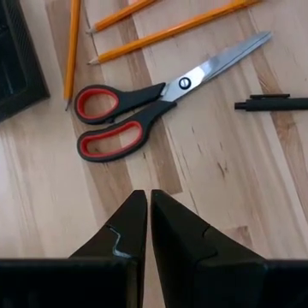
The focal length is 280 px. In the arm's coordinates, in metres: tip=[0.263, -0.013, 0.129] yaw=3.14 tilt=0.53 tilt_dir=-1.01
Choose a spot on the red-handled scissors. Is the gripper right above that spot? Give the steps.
Red-handled scissors: pixel (151, 114)
Spot straight below the gripper: (187, 192)
Offset right in the picture ≈ -0.029 m
Offset up in the picture ≈ 0.070 m
Picture right, in the arm's axes = (cos(yaw), sin(yaw)) = (cos(3.14), sin(3.14)) = (-1.000, 0.002)
Picture up, in the arm's axes = (-sin(yaw), cos(yaw)) = (-0.002, -1.000)
Move = offset right * picture right + offset up * picture up = -0.029 * (-1.000, 0.002) + 0.070 * (-0.002, -1.000) = (0.029, -0.070) m
Target = tip + move = (0.263, -0.013) + (0.029, -0.070) = (0.292, -0.083) m
Length of the move = sqrt(0.029^2 + (-0.070)^2) = 0.076 m
Lined up (within 0.02 m)? 0.076 >= 0.02, so no
